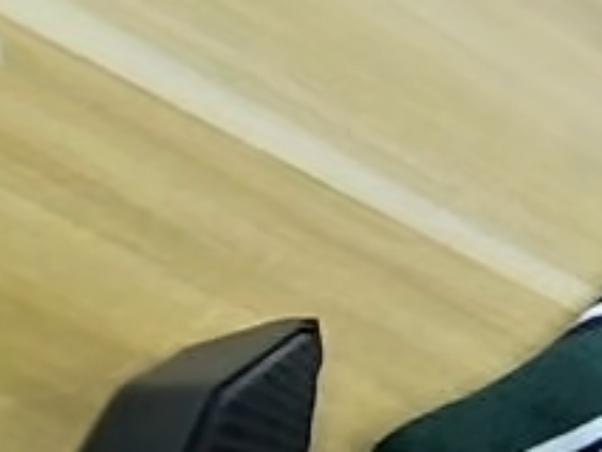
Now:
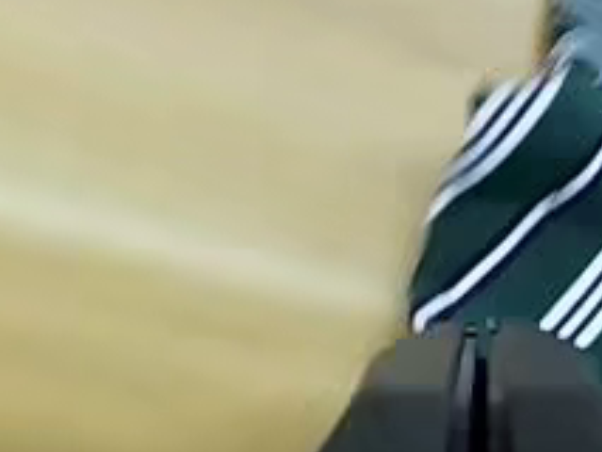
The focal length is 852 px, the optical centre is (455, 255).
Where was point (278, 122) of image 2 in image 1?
[487, 88]
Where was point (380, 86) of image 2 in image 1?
[582, 71]
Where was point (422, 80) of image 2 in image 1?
out of view
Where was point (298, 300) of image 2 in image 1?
[510, 288]
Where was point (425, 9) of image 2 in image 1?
out of view
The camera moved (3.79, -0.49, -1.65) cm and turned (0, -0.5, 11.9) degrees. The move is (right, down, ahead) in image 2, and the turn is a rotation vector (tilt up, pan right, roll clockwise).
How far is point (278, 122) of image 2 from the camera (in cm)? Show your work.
In image 1: (487, 88)
Lens distortion: small
Corrected for the turn = (487, 88) rotated by (0, 0.5, -11.9) degrees = (459, 84)
Shift in x = 459 - 278 = 181 px
Pixels from centre = 459 - 455 = 4 px
Depth = (focal length * move right - pixels from centre * move ahead) / shift = (852 * 3.79 - 4 * (-1.65)) / 181 = (3229.08 - (-6.6)) / 181 = 3235.68 / 181 = 17.9 cm
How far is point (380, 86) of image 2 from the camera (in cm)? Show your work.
In image 1: (582, 71)
Lens distortion: small
Corrected for the turn = (582, 71) rotated by (0, 0.5, -11.9) degrees = (549, 48)
Shift in x = 549 - 380 = 169 px
Pixels from centre = 549 - 455 = 94 px
Depth = (focal length * move right - pixels from centre * move ahead) / shift = (852 * 3.79 - 94 * (-1.65)) / 169 = (3229.08 - (-155.1)) / 169 = 3384.18 / 169 = 20.0 cm
